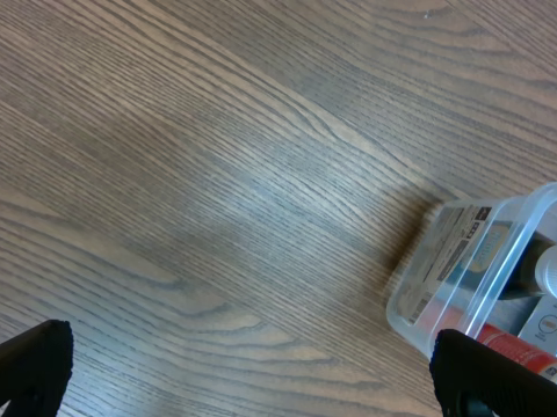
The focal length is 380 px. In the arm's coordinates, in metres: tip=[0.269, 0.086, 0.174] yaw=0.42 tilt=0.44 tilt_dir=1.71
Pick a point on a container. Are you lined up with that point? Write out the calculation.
Container: pixel (451, 284)
Going straight down, the gripper lands at: (216, 247)
Gap right in the picture ≈ 0.137 m
Gap up in the picture ≈ -0.014 m
Picture right, in the arm's axes = (cos(yaw), sin(yaw)) = (cos(0.42), sin(0.42)) = (0.913, 0.408)
Picture up, in the arm's axes = (-sin(yaw), cos(yaw)) = (-0.408, 0.913)
Move = gap right × picture right + gap up × picture up = 0.137 × (0.913, 0.408) + (-0.014) × (-0.408, 0.913) = (0.131, 0.043) m
New position = tip + move = (0.269, 0.086) + (0.131, 0.043) = (0.400, 0.129) m
Length of the move = √(0.131² + 0.043²) = 0.138 m
Lined up (within 0.02 m)? 0.138 ≥ 0.02, so no
